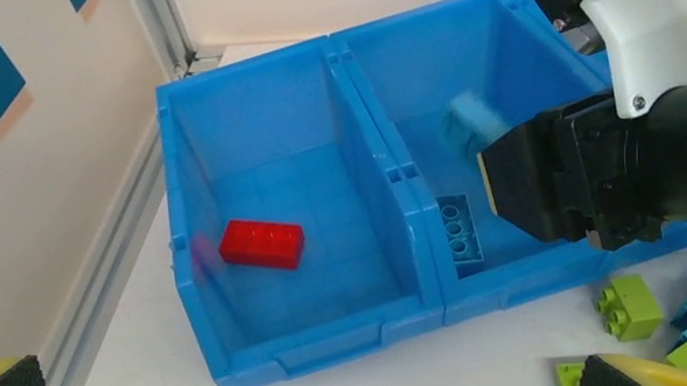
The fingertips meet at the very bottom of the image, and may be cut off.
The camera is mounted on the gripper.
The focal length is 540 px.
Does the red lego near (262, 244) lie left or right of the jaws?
Left

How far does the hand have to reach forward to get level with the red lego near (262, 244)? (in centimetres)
29.9 cm

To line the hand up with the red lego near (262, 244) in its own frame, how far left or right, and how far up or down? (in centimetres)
Left 3.2 cm, down 15.9 cm

